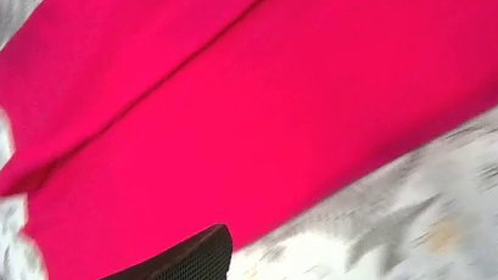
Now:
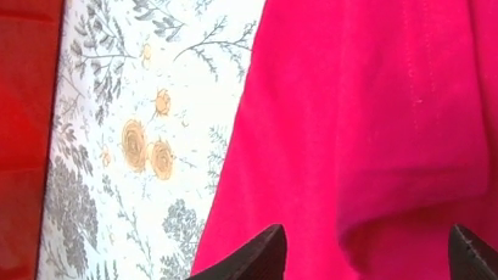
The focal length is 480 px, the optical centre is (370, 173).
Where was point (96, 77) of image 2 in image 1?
out of view
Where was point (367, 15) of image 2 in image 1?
out of view
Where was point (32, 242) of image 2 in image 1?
out of view
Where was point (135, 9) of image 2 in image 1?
out of view
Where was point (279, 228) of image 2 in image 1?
on the gripper
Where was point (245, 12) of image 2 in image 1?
out of view
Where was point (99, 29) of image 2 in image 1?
out of view
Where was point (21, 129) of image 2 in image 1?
out of view
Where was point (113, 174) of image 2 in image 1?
out of view
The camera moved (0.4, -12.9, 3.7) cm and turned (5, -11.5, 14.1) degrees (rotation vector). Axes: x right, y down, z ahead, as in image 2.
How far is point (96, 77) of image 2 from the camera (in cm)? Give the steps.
Match in image 1: out of view, so can't triangulate
Depth by eye: about 37.6 cm
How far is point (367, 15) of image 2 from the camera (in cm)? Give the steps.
Match in image 1: out of view, so can't triangulate
Depth by eye: about 17.5 cm
